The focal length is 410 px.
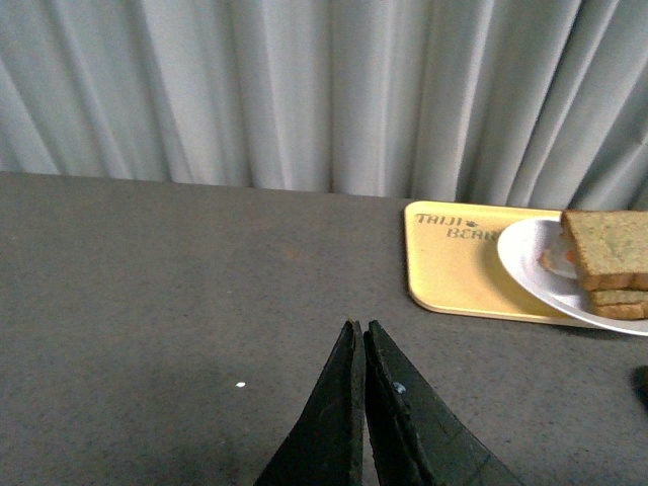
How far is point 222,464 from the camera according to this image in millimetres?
288

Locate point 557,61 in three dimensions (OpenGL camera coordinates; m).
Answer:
(0.277, 0.222, -0.474)

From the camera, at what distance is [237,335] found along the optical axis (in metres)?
0.393

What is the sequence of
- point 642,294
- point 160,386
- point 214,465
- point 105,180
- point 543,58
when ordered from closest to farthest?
point 214,465
point 160,386
point 642,294
point 543,58
point 105,180

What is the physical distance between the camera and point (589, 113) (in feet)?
1.654

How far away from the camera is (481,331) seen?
1.306 feet

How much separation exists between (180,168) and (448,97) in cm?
41.4

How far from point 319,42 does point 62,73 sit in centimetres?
38.7

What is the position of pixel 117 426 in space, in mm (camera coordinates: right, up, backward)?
(-161, -139, -313)

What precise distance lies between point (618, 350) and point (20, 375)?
54.6cm

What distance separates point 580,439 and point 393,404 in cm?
32.1

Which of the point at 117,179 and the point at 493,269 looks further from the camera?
the point at 117,179

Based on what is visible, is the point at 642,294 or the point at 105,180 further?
the point at 105,180

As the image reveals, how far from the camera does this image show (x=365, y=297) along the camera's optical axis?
439 millimetres

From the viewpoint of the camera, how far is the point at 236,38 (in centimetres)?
52.4

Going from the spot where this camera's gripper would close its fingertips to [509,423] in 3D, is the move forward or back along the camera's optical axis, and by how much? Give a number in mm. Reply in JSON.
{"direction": "forward", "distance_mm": 214}

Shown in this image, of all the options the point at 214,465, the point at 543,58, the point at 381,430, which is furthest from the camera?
the point at 543,58

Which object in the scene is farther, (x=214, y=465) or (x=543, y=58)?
(x=543, y=58)

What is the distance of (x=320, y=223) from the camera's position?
0.575 metres

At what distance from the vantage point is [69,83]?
0.598 meters

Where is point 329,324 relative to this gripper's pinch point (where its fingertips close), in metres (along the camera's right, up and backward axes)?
(-0.003, -0.054, -0.303)

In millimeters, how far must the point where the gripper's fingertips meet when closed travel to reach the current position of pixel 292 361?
279

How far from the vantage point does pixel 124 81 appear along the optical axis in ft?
1.937

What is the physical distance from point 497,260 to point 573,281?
83 mm

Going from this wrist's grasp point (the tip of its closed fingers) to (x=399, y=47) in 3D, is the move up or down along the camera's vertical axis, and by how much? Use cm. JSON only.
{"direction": "up", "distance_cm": 28.1}

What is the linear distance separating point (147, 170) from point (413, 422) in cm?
70.8

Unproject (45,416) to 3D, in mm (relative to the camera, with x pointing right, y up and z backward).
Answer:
(-223, -134, -321)
